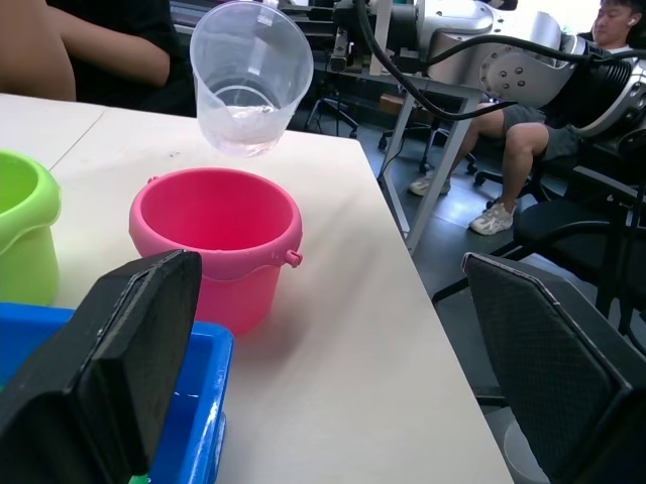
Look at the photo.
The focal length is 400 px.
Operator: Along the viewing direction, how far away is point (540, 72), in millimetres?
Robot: 297 millimetres
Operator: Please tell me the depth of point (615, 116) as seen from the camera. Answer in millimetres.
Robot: 297 millimetres
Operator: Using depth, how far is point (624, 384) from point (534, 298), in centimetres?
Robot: 1.9 centimetres
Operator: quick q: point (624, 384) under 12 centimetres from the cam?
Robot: yes
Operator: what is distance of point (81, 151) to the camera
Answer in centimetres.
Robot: 45.8 centimetres
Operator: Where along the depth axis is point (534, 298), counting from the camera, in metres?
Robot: 0.070 metres
